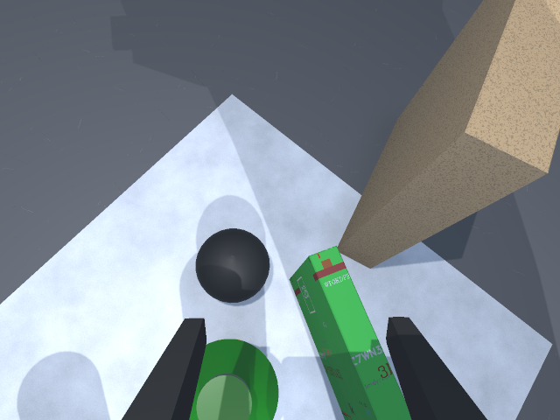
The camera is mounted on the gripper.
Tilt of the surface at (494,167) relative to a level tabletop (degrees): 90
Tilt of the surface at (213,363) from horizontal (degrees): 53
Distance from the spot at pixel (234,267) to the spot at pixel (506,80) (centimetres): 22.2
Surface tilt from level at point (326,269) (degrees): 0
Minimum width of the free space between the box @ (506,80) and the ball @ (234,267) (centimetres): 7.4
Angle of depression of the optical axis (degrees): 70
